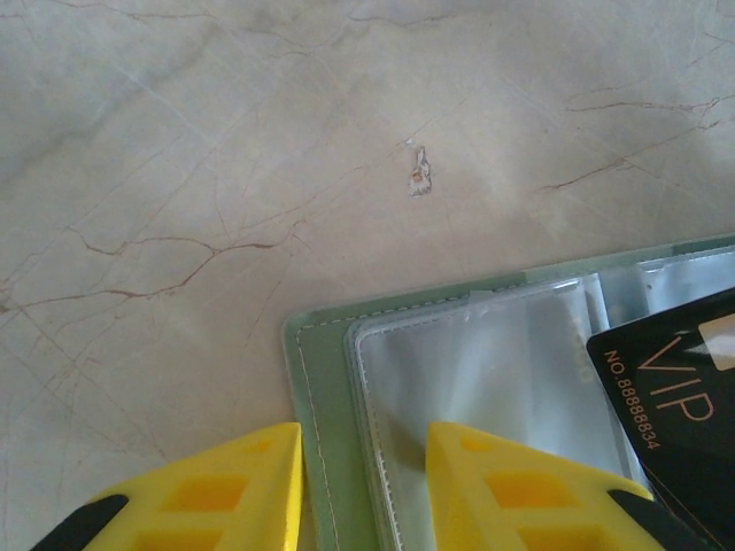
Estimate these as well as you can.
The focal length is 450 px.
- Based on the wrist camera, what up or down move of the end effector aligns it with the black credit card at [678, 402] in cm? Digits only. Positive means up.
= +0.6
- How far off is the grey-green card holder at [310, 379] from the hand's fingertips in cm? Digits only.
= 1.8
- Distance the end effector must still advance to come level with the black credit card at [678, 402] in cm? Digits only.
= 0.6
